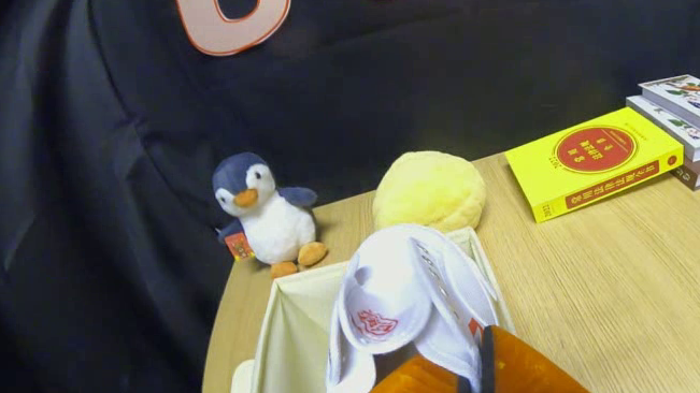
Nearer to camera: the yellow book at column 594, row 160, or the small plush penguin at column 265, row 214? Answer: yellow book
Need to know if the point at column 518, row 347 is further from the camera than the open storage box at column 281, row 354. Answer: No
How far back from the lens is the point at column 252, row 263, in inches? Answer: 27.3
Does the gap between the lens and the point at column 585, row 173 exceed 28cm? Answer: Yes
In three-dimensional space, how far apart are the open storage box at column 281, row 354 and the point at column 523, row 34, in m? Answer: 0.705
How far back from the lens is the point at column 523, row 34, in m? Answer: 0.557
